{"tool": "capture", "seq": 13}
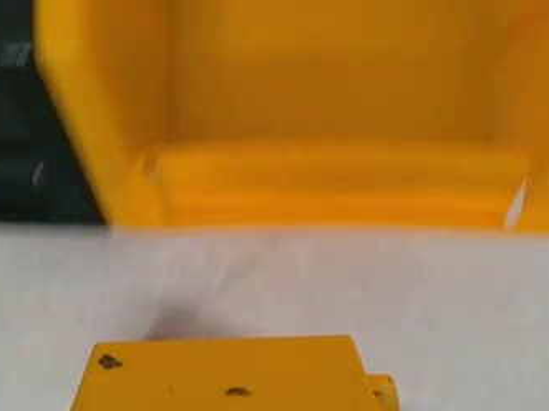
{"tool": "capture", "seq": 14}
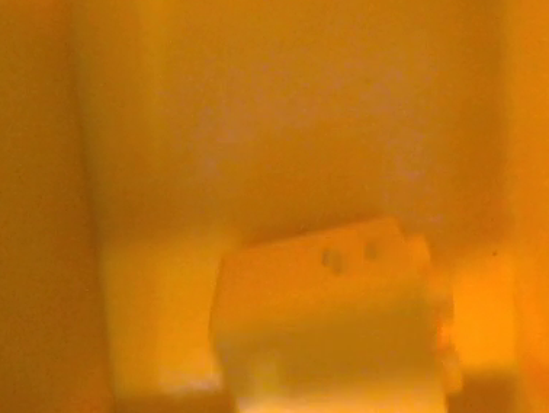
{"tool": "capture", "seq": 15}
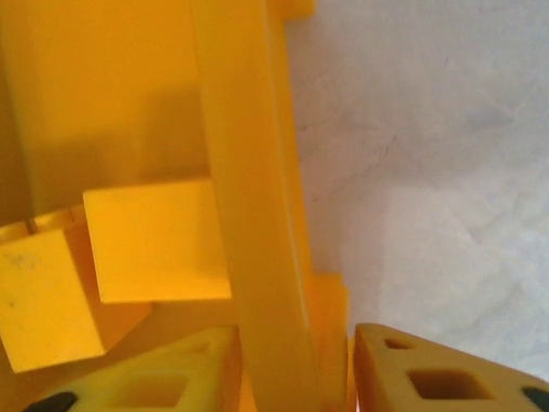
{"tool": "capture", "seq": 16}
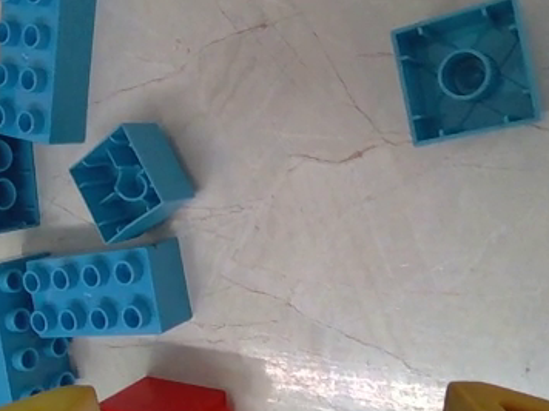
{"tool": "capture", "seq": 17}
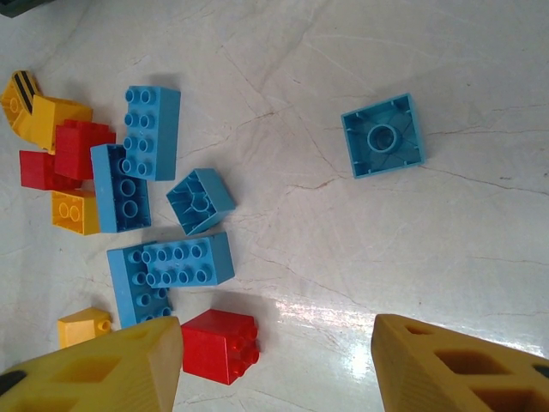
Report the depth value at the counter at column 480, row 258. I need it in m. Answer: 0.158 metres.
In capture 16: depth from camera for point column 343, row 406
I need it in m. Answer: 0.205 metres.
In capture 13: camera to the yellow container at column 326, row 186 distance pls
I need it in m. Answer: 0.166 metres.
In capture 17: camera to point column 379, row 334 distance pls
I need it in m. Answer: 0.087 metres.
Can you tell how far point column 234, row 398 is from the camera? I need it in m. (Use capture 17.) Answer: 0.244 metres.
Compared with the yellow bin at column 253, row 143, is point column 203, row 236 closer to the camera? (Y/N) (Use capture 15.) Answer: N.
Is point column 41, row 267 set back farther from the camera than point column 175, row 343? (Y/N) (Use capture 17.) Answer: Y.
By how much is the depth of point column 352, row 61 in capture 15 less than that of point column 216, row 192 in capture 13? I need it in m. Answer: 0.043 metres.
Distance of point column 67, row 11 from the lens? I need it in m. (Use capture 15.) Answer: 0.141 metres.
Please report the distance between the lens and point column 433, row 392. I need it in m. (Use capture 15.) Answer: 0.072 metres.
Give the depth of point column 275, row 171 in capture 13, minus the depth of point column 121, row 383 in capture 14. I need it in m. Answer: 0.029 metres.
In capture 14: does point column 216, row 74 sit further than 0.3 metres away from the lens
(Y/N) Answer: N.
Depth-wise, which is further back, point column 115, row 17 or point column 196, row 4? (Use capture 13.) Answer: Point column 196, row 4.
